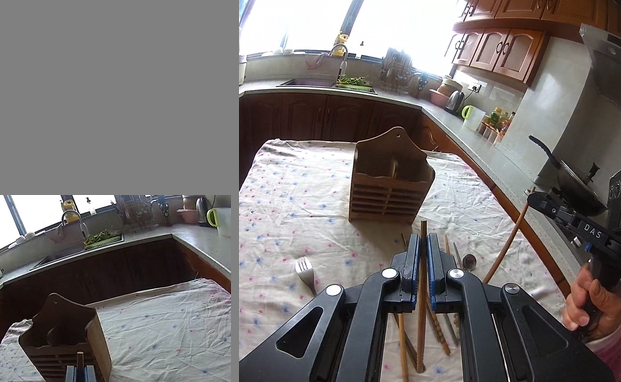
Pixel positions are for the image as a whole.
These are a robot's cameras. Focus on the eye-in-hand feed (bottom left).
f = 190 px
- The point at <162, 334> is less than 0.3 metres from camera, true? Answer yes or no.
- No.
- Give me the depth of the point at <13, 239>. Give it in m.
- 2.03 metres.
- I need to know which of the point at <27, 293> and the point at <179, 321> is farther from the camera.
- The point at <27, 293>.
